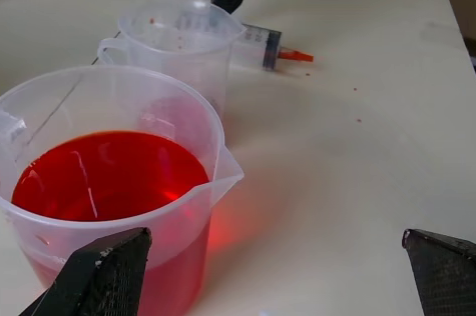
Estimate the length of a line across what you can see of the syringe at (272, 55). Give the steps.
Physical size ≈ 3.5 cm
Opposite edges: (270, 70), (276, 31)
Size in pixels = √((276 - 270)² + (70 - 31)²) = 39 px
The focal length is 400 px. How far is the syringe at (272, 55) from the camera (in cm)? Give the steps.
Distance = focal length × physical size / size in pixels = 400 × 3.5 / 39 = 35.9 cm
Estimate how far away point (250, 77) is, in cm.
37.6
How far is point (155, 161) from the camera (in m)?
0.212
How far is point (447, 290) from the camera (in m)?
0.082
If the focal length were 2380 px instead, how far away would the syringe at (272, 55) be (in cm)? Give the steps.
Distance = focal length × physical size / size in pixels = 2380 × 3.5 / 39 = 213.6 cm
